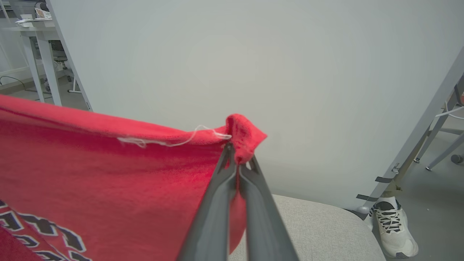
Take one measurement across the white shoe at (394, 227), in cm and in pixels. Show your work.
True span ≈ 12.0 cm
Edges: (379, 233), (407, 223)
Span in pixels = sqrt((407 - 379)^2 + (233 - 223)^2) = 30 px
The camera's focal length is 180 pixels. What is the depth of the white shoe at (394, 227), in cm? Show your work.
Depth = focal length * true span / span in pixels = 180 * 12.0 / 30 = 72.0 cm
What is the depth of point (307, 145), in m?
0.556
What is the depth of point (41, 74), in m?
1.631
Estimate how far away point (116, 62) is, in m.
0.632
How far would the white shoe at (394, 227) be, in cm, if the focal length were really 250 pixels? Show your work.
Depth = focal length * true span / span in pixels = 250 * 12.0 / 30 = 100.0 cm
